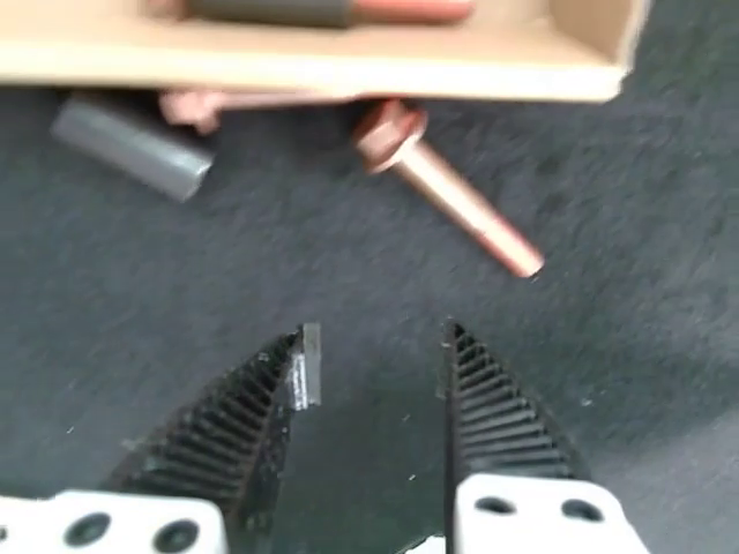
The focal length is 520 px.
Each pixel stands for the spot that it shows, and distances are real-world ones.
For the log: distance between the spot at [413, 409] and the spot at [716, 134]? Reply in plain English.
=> Somewhere around 0.137 metres.
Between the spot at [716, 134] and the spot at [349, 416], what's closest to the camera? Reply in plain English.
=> The spot at [716, 134] is nearer.
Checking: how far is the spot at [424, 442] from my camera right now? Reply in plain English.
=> Somewhere near 0.208 metres.
